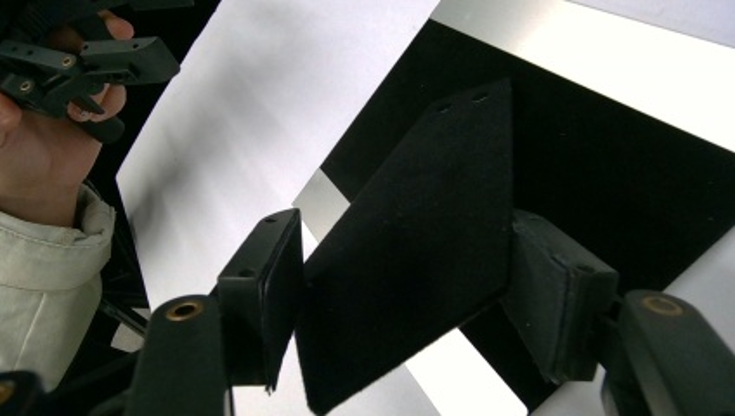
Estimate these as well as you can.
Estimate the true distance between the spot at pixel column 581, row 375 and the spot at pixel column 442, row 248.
roughly 4.5 cm
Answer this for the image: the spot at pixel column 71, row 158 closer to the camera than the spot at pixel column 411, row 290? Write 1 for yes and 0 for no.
0
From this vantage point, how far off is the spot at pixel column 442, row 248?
Depth: 10.6 cm.
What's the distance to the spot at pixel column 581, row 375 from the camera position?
The depth is 7.0 cm.
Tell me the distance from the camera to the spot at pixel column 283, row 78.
27.4 cm.
